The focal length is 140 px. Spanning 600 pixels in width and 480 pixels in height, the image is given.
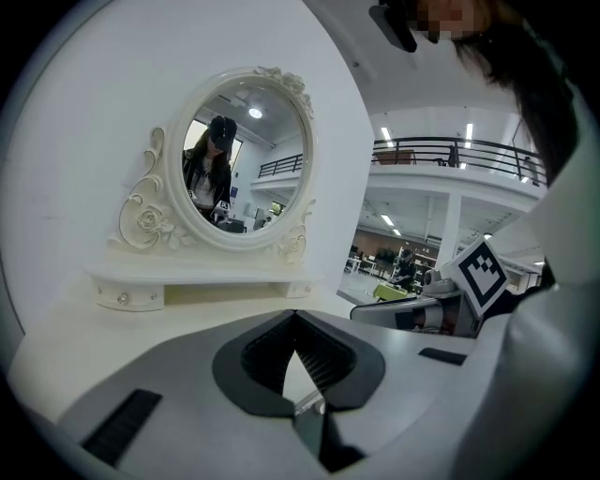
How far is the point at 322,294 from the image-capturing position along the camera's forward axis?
62.3 cm

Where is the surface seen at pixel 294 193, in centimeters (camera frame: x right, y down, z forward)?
(-1.1, -18.8, 57.6)

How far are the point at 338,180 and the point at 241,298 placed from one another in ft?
2.423

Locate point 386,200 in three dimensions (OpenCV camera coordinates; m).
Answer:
(2.410, -1.036, 3.385)

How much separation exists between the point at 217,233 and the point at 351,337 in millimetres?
427

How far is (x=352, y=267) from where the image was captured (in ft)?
17.287

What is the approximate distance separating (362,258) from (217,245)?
5682 millimetres

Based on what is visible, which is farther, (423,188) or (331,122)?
(423,188)

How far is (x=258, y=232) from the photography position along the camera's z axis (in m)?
0.492

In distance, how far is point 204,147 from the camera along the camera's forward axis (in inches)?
12.62

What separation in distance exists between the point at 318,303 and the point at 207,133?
0.698 m

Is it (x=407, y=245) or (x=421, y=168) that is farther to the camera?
(x=407, y=245)

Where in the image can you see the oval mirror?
(247, 160)

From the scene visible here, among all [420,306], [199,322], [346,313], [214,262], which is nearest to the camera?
[420,306]

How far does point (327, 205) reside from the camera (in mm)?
716

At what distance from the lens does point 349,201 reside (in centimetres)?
88.4

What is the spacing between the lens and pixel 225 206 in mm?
415

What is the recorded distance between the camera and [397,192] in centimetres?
260.1
